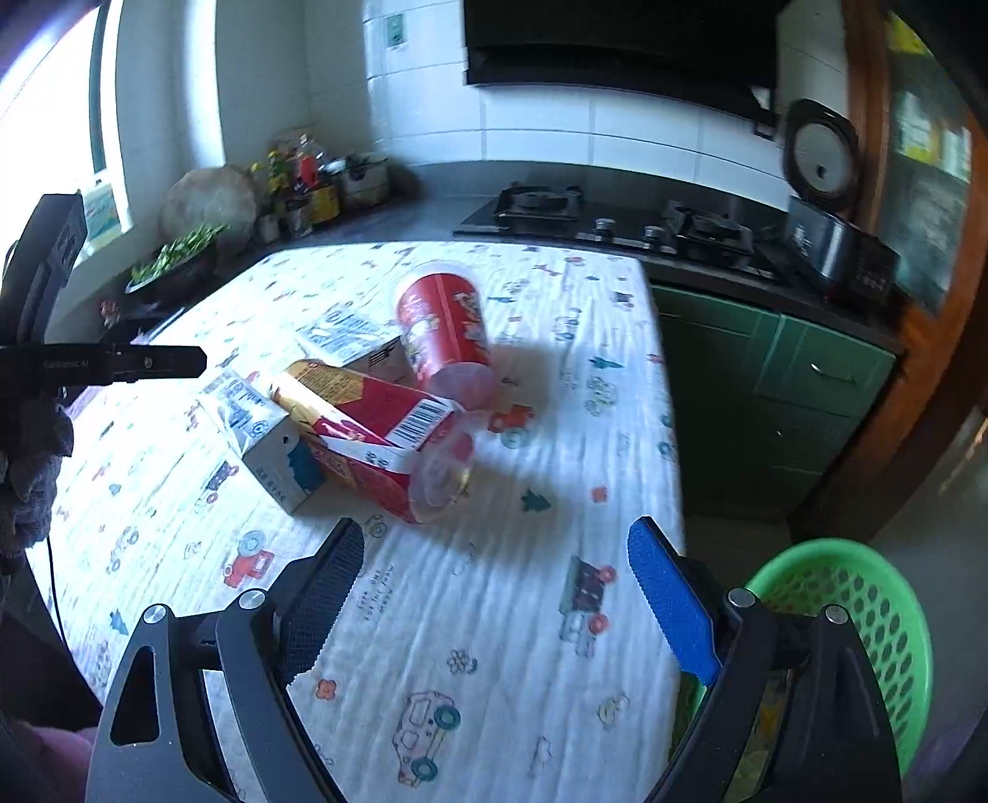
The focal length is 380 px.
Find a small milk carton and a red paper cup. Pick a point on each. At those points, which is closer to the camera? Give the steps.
Small milk carton: pixel (262, 433), depth ≈ 19.3 cm
Red paper cup: pixel (444, 338), depth ≈ 26.8 cm
Depths: 19.3 < 26.8
Closer to the camera: small milk carton
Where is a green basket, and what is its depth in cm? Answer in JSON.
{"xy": [783, 589], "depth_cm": 21.8}
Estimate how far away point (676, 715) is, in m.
0.133
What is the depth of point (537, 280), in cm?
48.6
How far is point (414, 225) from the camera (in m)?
0.787
